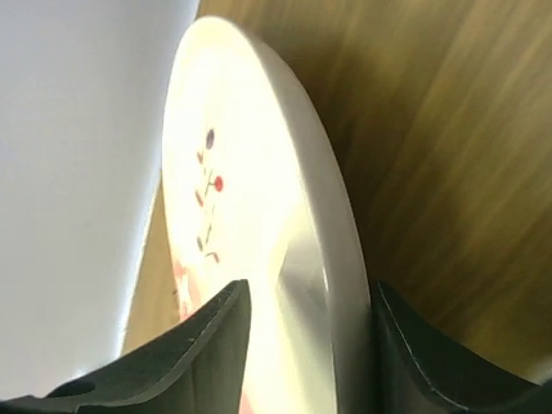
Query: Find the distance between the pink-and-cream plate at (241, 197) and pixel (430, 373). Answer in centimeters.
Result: Close to 13.7cm.
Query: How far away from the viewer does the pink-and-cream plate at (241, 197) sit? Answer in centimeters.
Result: The pink-and-cream plate at (241, 197) sits about 20.5cm away.
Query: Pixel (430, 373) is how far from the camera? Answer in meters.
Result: Estimated at 0.077m.
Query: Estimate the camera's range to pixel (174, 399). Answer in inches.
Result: It's about 3.2in away.
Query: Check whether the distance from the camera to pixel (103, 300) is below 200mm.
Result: no
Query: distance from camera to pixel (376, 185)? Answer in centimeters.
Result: 17.1cm from the camera.
